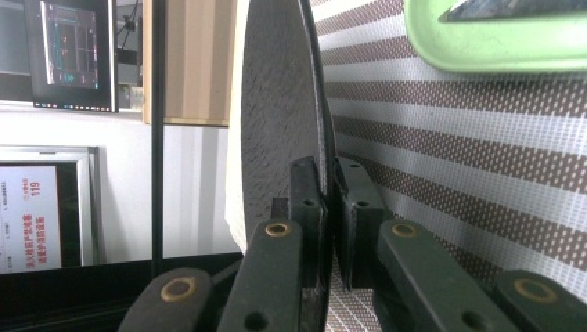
Which is at a greater distance from the camera, the striped brown-and-white mat at [470, 159] or pixel [362, 220]? Answer in JSON.
Answer:
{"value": "striped brown-and-white mat at [470, 159]"}
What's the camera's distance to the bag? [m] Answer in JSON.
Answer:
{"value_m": null}
Of the lit screen and pixel [389, 190], which one is farther from the camera? Answer in JSON.
Answer:
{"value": "lit screen"}
Find the green tray. Give the pixel, then the depth in m. Answer in JSON.
Answer:
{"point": [485, 42], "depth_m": 0.113}
